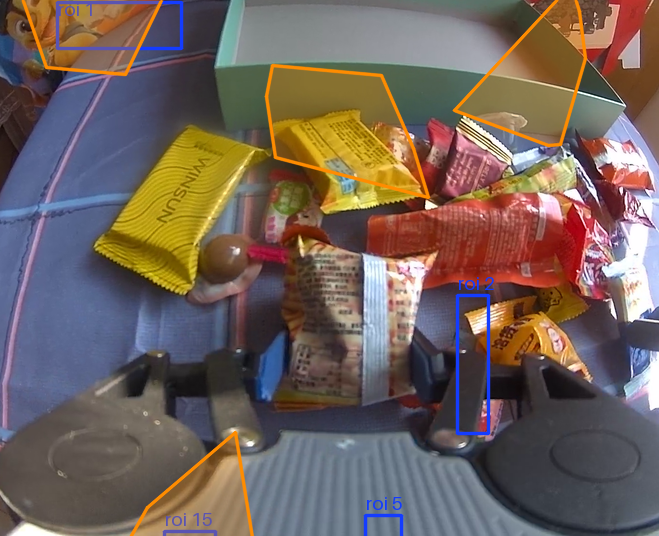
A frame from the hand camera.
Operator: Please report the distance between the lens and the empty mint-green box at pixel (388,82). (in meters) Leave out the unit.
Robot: 0.220
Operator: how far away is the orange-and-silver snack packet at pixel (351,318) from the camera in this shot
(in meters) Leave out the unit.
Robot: 0.135
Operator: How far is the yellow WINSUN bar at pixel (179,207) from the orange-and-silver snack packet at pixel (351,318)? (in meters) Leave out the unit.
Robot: 0.122
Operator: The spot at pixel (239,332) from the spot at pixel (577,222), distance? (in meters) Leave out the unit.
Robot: 0.210
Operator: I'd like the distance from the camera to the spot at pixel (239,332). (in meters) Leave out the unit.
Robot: 0.183
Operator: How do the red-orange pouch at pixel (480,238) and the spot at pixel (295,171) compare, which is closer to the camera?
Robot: red-orange pouch at pixel (480,238)
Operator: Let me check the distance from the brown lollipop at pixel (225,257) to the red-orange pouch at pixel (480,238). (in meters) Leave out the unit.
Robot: 0.141
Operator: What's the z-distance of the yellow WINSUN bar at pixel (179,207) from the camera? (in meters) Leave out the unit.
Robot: 0.190
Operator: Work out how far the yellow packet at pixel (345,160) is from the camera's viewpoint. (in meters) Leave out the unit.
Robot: 0.200
